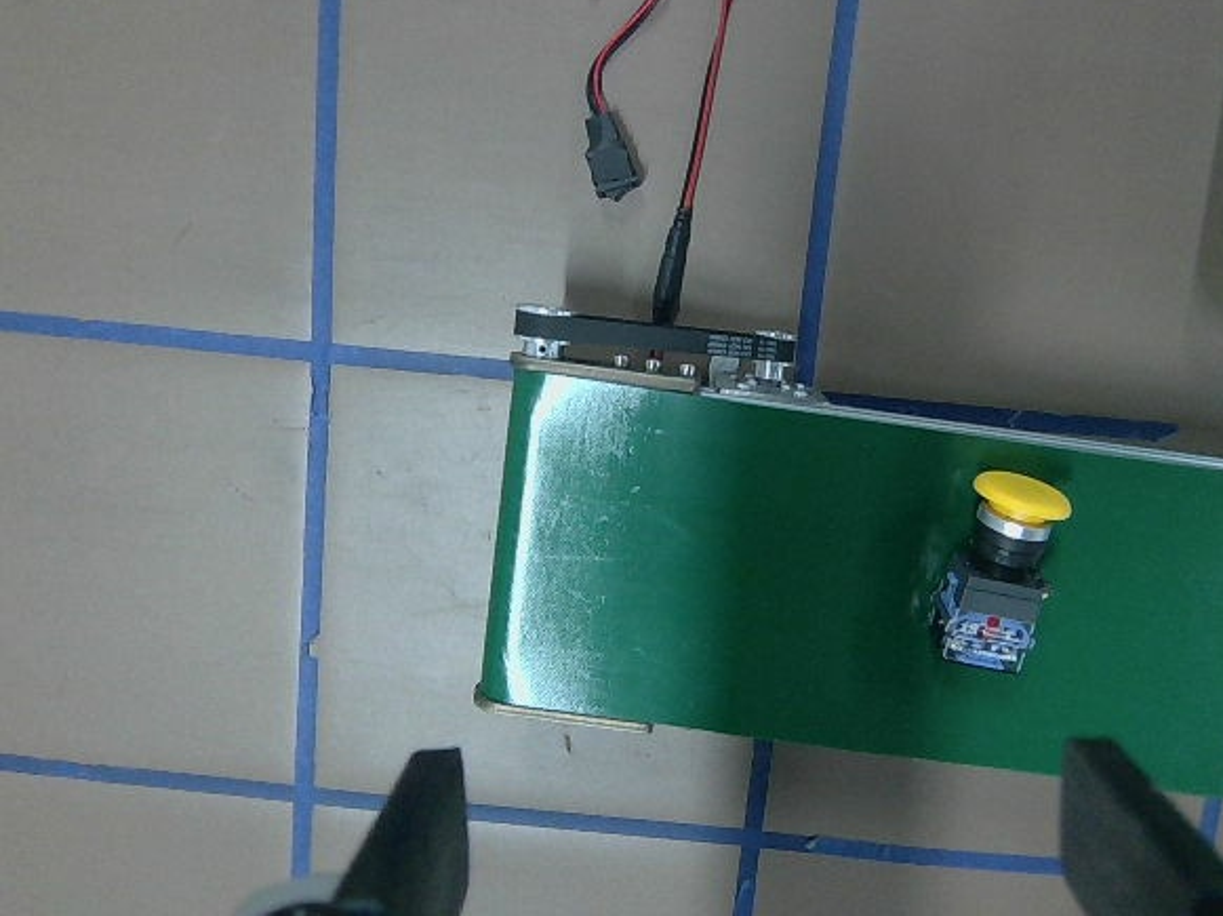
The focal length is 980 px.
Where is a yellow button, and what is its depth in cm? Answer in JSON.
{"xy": [1021, 500], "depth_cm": 38.9}
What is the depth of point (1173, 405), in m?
0.479
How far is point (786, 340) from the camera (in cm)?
43.7
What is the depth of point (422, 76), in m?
0.459
